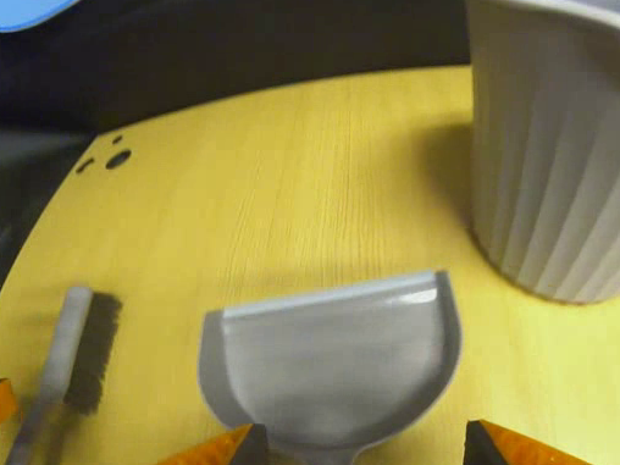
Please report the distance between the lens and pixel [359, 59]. I'd say 56.5 centimeters.
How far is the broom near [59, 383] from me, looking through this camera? I'd estimate 27.2 centimeters.
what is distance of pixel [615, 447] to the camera Estimated at 17.4 centimeters.
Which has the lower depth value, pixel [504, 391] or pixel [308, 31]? Pixel [504, 391], by the look of it.
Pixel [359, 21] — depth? The camera is 50.5 centimeters from pixel [359, 21].
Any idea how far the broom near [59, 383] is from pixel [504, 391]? Best guess: 37.1 centimeters.
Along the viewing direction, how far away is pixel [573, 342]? It's roughly 24.3 centimeters from the lens.
